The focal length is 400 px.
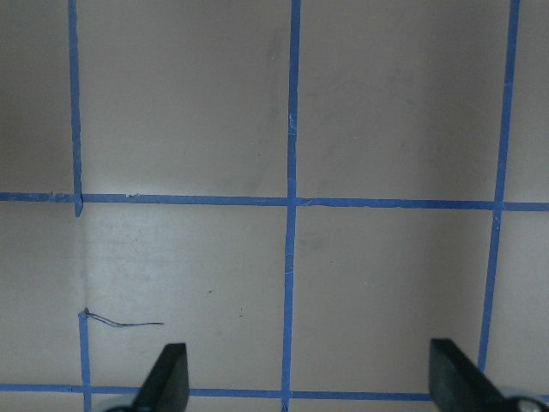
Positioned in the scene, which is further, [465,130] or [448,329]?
[448,329]

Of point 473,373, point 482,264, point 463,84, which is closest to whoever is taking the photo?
point 473,373

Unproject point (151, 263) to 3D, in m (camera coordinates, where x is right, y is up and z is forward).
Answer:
(-0.147, -0.067, 0.471)

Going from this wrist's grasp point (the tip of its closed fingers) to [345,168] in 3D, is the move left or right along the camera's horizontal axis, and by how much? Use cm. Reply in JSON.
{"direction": "right", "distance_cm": 6.7}

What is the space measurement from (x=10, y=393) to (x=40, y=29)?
1.443 ft

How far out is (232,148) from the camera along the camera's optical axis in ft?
1.480

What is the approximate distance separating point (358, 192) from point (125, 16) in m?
0.321

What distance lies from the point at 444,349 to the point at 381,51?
37.6 cm

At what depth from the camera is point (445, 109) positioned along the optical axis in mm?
443

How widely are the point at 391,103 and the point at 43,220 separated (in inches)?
16.56

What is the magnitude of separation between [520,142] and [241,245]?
33.7 centimetres

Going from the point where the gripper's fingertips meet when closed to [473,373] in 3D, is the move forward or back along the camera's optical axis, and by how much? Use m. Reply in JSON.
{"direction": "back", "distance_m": 0.042}

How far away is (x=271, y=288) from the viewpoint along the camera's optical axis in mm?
474

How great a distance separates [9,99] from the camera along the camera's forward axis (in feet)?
1.459

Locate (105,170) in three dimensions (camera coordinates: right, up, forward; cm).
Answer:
(-19.5, 4.1, 45.5)

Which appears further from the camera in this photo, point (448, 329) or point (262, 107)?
point (448, 329)

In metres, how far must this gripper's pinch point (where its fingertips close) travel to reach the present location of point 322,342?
0.343

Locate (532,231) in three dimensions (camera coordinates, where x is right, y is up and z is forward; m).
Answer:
(0.297, -0.029, 0.462)

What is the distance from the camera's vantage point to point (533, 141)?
44.7cm

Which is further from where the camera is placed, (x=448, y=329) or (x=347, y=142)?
(x=448, y=329)

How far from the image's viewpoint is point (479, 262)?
1.534ft

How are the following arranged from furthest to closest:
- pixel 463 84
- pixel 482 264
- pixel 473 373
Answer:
pixel 482 264 > pixel 463 84 > pixel 473 373

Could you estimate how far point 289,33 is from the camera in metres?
0.433

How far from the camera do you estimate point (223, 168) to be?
1.491ft

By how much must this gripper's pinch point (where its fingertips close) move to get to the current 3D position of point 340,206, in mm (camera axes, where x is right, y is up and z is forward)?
(62, 57, 299)

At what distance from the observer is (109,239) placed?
0.467 meters

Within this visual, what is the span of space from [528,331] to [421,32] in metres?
0.374
